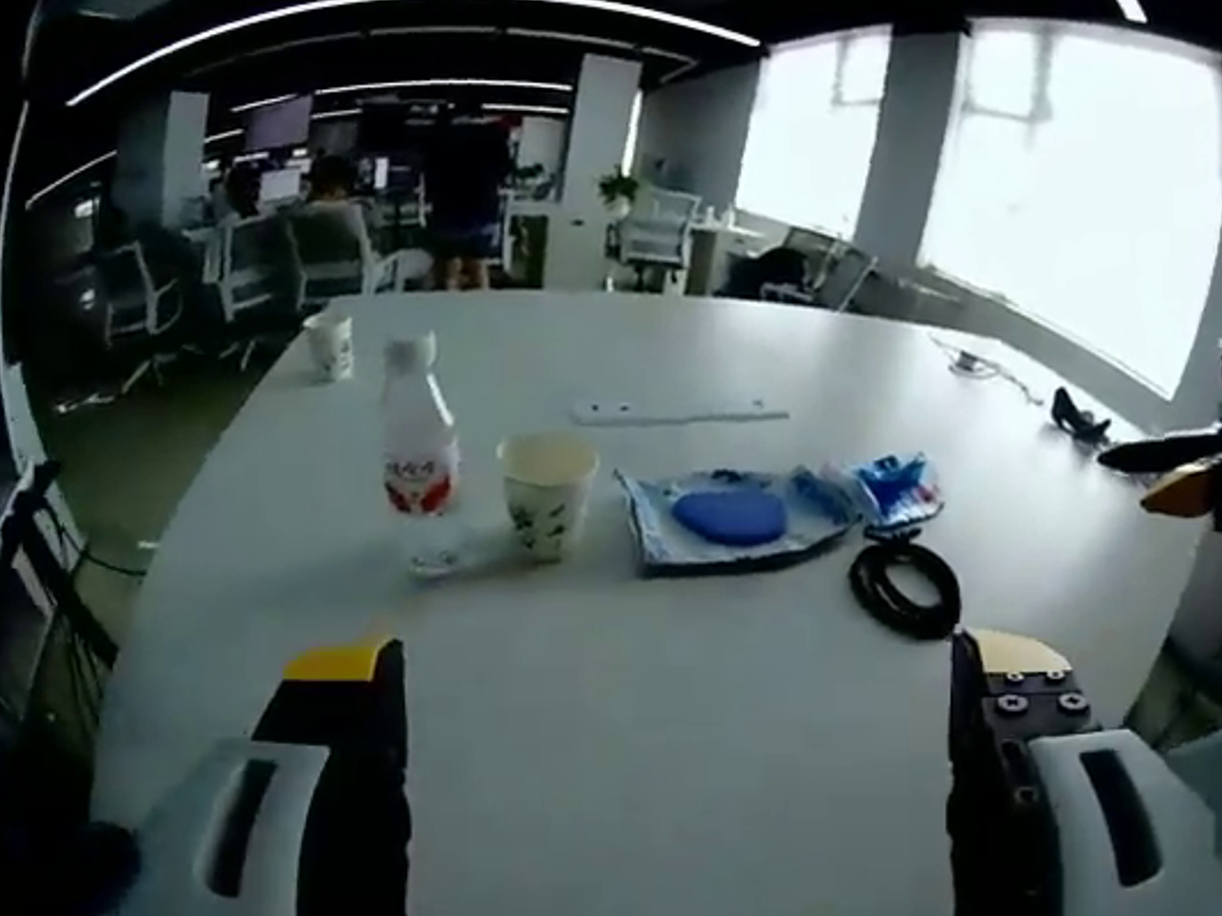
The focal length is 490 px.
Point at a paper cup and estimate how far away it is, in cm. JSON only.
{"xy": [551, 468], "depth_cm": 36.7}
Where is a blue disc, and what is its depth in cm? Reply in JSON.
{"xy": [744, 518], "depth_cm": 42.0}
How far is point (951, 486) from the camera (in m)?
0.553
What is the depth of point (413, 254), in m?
2.248
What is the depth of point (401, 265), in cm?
218.9
